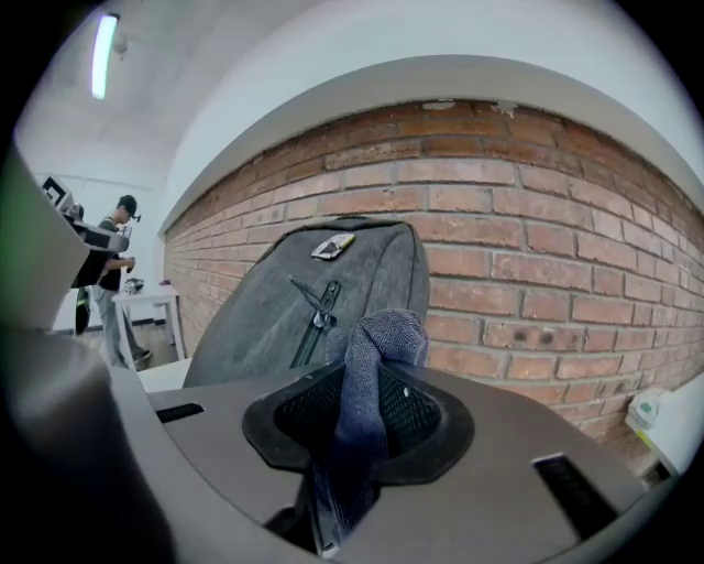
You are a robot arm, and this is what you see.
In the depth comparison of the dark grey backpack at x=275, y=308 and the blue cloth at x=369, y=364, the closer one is the blue cloth.
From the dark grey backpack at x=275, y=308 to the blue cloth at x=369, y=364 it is eleven centimetres.
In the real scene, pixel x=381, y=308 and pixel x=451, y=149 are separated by thirty-four centimetres, point to point.
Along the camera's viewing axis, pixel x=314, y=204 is thirty-eight centimetres out.
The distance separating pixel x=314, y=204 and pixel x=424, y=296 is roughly thirty-five centimetres.
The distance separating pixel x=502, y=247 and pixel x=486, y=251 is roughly three centimetres.
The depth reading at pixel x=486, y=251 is twenty-four centimetres.
